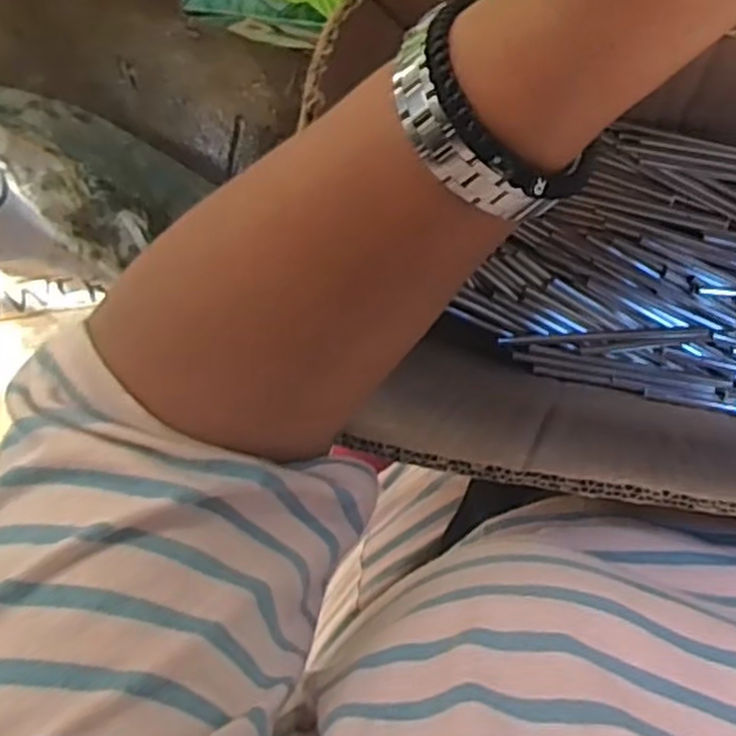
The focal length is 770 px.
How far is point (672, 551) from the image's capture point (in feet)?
1.001

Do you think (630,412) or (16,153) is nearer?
(630,412)

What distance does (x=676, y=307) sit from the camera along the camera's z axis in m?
0.450

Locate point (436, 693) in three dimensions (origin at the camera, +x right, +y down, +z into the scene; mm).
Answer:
(23, 91, 239)

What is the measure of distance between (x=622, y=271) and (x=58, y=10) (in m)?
0.799

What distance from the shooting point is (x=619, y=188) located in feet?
1.465

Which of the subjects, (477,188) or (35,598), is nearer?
(477,188)

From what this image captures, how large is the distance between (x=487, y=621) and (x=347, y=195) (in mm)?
143

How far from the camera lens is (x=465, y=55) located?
0.163m

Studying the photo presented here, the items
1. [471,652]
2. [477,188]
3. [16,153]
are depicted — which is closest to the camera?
[477,188]

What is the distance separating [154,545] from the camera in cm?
23.5

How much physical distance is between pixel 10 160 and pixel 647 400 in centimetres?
62.5

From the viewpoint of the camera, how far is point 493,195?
0.179 m

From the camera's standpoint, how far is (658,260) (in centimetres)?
44.9

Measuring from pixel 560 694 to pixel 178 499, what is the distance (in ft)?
0.400

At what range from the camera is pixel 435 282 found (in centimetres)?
22.0

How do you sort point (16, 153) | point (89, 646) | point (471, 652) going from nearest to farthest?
point (89, 646)
point (471, 652)
point (16, 153)

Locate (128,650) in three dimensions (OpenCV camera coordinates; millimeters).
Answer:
(-55, 66, 218)

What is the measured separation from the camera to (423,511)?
17.00 inches

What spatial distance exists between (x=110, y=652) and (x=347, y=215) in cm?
12.0

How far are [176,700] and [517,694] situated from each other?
9.0 centimetres

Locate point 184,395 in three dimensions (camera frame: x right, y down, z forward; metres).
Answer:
(-0.052, 0.006, 0.252)

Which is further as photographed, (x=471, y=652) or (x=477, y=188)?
(x=471, y=652)
